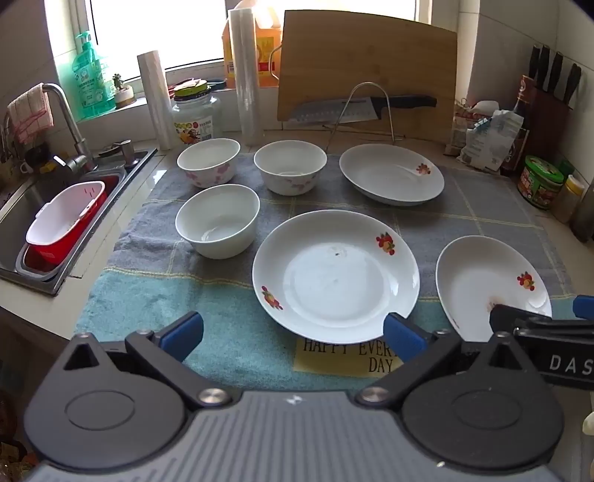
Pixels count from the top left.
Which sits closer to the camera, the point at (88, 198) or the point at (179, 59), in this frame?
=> The point at (88, 198), by the look of it.
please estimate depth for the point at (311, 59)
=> Somewhere near 17.6 in.
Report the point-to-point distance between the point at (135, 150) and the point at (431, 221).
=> Straight line: 26.9 in.
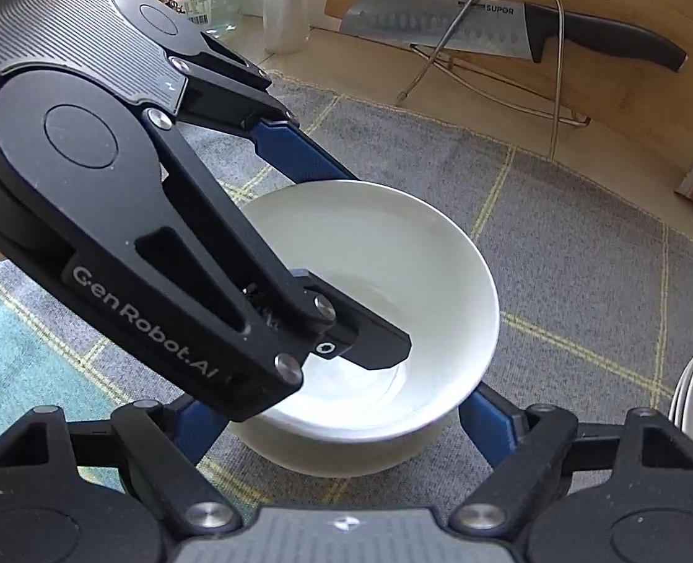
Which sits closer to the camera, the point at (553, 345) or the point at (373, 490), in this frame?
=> The point at (373, 490), by the look of it.
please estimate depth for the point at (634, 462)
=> Somewhere near 2.5 in.
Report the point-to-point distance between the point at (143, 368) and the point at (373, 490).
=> Straight line: 5.3 in.
